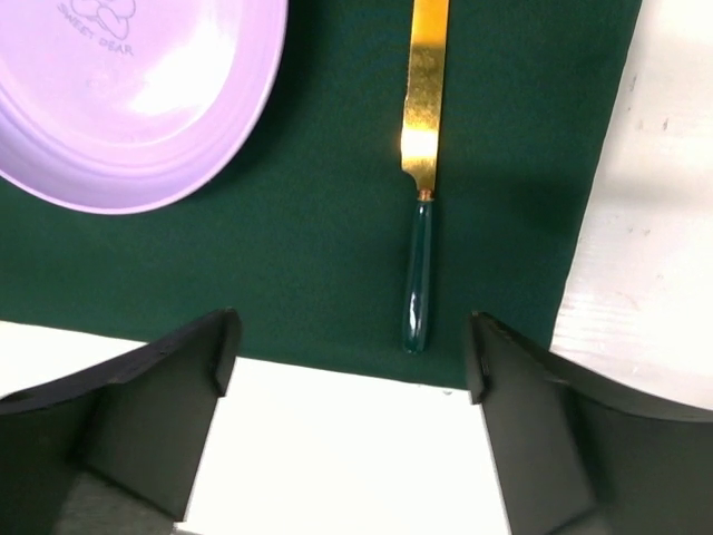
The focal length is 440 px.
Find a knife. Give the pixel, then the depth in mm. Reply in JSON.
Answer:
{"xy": [417, 280], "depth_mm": 217}

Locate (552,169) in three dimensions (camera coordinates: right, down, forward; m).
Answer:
(0.083, -0.042, 0.194)

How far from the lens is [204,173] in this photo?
0.200m

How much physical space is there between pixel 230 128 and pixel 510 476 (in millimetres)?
176

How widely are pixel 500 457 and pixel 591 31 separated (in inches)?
6.52

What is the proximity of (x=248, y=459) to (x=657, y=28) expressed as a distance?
323 mm

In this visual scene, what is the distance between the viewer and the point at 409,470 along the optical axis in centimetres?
27.1

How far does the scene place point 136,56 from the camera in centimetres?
20.8

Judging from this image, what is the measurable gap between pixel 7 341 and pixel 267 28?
282 millimetres

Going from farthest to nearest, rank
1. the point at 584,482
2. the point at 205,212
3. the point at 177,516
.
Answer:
the point at 205,212 → the point at 177,516 → the point at 584,482

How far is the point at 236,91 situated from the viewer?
198 mm

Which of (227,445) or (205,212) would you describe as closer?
(205,212)

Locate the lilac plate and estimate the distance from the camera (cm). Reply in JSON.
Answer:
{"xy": [133, 112], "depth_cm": 21.7}

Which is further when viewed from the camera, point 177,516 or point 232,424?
point 232,424

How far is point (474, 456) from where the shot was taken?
259 mm

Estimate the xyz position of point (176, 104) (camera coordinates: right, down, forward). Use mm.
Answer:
(-93, -78, 212)

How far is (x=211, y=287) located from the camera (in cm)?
24.6

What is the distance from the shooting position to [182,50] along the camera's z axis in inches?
7.99

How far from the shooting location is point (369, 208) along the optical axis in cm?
21.5
